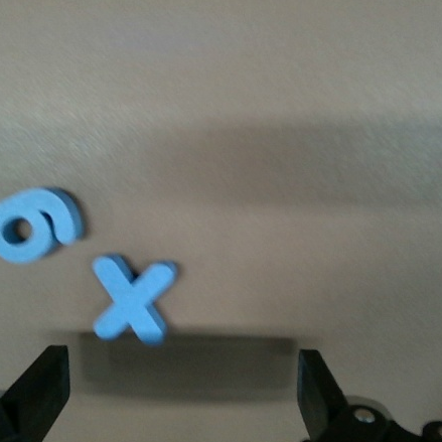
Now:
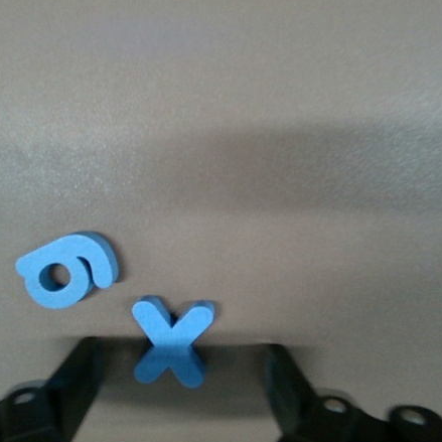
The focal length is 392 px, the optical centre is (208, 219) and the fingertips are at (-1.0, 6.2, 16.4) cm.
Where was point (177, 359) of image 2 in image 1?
[136, 315]
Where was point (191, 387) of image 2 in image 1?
[150, 345]
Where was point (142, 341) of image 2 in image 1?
[104, 300]
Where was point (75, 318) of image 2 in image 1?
[38, 274]
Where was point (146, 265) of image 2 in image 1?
[112, 225]
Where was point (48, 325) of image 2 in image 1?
[12, 280]
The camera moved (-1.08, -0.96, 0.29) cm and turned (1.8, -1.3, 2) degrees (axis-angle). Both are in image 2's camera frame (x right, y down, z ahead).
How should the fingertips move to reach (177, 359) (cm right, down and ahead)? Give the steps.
Match in image 1: (136, 315)
Lens distortion: small
Corrected for the turn = (136, 315) rotated by (-1.8, 1.3, -2) degrees = (148, 330)
Shift in x = 148 − 177 = -29 px
Pixels from centre = 148 − 208 = -60 px
Depth = (focal length × move right − pixels from centre × move ahead) / shift = (392 × (-1.08) − (-60) × 0.29) / (-29) = (-423.36 − (-17.4)) / (-29) = -405.96 / (-29) = 14.0 cm
Right of the camera = (x − centre x) × depth / focal length = (177 − 208) × 14.0 / 392 = -1.1 cm
Down from the camera = (y − centre y) × depth / focal length = (359 − 219) × 14.0 / 392 = 5.0 cm
From the fingertips = (right, down, depth) − fingertips = (-1.1, 5.0, 14.0) − (-1.0, 6.2, 16.4) = (-0.1, -1.2, -2.4) cm
Is that point where the fingertips would close? maybe
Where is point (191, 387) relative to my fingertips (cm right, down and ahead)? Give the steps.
Match in image 1: (150, 345)
Lens distortion: small
Corrected for the turn = (150, 345) rotated by (-1.8, 1.3, -2) degrees = (163, 360)
Shift in x = 163 − 191 = -28 px
Pixels from centre = 163 − 208 = -45 px
Depth = (focal length × move right − pixels from centre × move ahead) / shift = (392 × (-1.08) − (-45) × 0.29) / (-28) = (-423.36 − (-13.05)) / (-28) = -410.31 / (-28) = 14.7 cm
Right of the camera = (x − centre x) × depth / focal length = (191 − 208) × 14.7 / 392 = -0.6 cm
Down from the camera = (y − centre y) × depth / focal length = (387 − 219) × 14.7 / 392 = 6.3 cm
From the fingertips = (right, down, depth) − fingertips = (-0.6, 6.3, 14.7) − (-1.0, 6.2, 16.4) = (0.4, 0.1, -1.7) cm
Is that point where the fingertips would close? yes
